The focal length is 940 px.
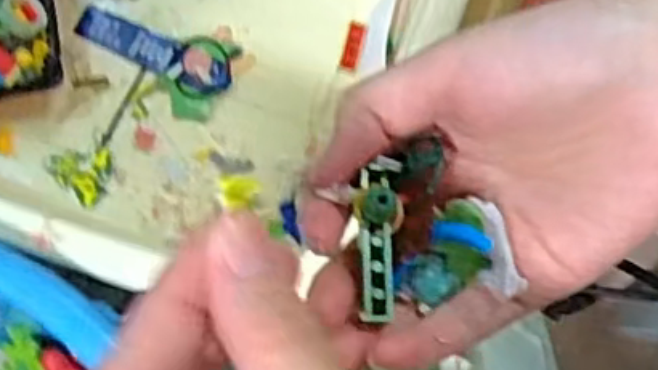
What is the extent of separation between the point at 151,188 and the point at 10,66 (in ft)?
0.46

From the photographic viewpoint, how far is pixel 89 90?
0.75 m

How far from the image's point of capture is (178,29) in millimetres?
759

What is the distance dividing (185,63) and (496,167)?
1.631 feet

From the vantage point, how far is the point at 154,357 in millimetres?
191

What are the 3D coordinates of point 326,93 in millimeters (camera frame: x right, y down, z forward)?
(-2, -72, 733)

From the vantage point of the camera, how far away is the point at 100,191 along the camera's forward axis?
0.73 metres

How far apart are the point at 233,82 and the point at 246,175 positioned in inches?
3.09

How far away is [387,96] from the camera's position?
274 mm

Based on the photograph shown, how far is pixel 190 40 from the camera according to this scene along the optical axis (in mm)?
755

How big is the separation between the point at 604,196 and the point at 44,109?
0.57 metres

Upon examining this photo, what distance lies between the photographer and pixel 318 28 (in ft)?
2.48

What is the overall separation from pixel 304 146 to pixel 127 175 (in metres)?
0.14

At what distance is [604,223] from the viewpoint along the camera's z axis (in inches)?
10.52

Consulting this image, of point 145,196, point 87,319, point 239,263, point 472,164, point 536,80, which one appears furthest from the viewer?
point 145,196

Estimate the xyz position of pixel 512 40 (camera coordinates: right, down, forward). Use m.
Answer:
(0.050, -0.039, 0.257)

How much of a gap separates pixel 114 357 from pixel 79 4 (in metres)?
0.63

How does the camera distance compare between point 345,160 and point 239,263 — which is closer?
point 239,263

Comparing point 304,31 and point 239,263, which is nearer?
point 239,263

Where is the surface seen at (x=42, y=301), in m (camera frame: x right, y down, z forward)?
(-0.126, 0.051, 0.410)

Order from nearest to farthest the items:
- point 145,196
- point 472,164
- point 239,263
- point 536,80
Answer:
point 239,263, point 536,80, point 472,164, point 145,196

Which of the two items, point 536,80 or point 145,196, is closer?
point 536,80

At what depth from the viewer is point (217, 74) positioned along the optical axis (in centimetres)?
74.0
